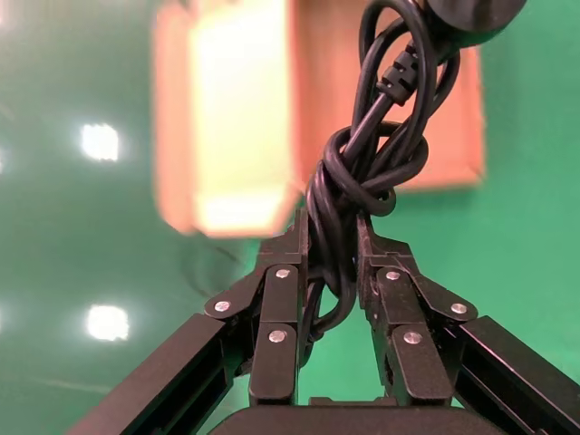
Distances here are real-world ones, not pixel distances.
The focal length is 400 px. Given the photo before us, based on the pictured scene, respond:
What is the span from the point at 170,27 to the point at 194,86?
0.089 meters

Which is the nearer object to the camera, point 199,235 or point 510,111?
point 510,111

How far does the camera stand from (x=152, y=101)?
0.553m

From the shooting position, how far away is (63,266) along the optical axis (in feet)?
2.012

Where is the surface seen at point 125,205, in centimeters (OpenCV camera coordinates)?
(-23.2, -1.7, 57.1)

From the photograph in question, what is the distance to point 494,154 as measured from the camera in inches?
15.61

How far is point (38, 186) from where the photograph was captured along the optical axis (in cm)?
63.0

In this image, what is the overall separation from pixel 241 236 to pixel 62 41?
1.365 feet

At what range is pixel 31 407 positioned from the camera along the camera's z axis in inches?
25.01

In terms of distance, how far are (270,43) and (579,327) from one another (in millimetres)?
460

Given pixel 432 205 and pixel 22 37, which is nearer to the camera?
pixel 432 205

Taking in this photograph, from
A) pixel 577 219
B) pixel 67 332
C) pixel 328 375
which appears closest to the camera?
pixel 577 219

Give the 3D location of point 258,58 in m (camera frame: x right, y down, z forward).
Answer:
(-0.038, -0.197, 0.491)

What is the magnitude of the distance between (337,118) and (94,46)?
38.6cm

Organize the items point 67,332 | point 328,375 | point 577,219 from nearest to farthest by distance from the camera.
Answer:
point 577,219 < point 328,375 < point 67,332

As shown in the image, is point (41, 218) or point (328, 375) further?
point (41, 218)

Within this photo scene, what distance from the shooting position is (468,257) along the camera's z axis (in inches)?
15.94

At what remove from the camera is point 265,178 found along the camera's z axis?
0.490m

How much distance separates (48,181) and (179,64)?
284mm

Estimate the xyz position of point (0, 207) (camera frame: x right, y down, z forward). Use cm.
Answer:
(-46.9, -1.5, 66.0)

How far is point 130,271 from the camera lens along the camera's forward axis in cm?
56.9

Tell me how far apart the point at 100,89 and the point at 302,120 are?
0.339 m

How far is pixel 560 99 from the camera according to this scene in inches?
14.73
